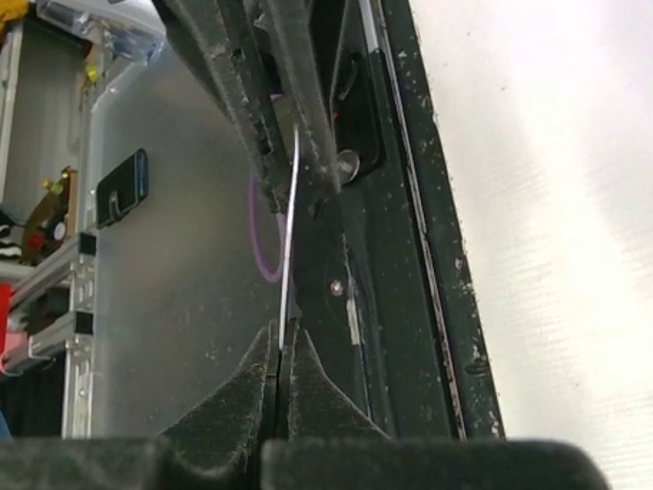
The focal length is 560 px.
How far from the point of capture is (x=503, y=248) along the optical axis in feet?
1.192

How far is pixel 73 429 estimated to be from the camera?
2.266ft

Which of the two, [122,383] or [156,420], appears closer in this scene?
[156,420]

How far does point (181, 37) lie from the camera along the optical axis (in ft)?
0.532

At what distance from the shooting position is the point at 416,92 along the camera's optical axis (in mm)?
448

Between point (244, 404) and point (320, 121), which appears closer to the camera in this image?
point (244, 404)

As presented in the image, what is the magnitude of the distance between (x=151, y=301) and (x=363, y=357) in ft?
1.081

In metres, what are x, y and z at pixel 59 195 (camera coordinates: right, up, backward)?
(-0.989, 0.183, -2.048)

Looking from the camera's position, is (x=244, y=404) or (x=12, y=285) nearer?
(x=244, y=404)

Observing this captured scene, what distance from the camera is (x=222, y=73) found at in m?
0.124

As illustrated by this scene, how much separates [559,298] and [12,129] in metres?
2.370

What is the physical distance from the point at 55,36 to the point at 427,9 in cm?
259.2

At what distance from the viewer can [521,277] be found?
350 millimetres

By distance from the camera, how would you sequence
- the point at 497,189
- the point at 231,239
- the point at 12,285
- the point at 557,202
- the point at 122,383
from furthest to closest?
the point at 12,285, the point at 122,383, the point at 231,239, the point at 497,189, the point at 557,202

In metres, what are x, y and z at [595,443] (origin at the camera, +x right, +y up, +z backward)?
(0.144, -0.106, -0.300)

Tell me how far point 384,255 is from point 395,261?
11 millimetres

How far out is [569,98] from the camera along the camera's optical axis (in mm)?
356

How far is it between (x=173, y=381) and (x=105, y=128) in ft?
1.527

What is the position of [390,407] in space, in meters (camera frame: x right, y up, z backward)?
(0.045, -0.114, -0.393)

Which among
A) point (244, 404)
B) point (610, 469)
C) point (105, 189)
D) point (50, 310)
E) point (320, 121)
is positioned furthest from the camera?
point (50, 310)

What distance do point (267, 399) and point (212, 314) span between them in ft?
1.574

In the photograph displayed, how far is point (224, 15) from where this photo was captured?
0.393ft

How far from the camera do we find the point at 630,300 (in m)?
0.304
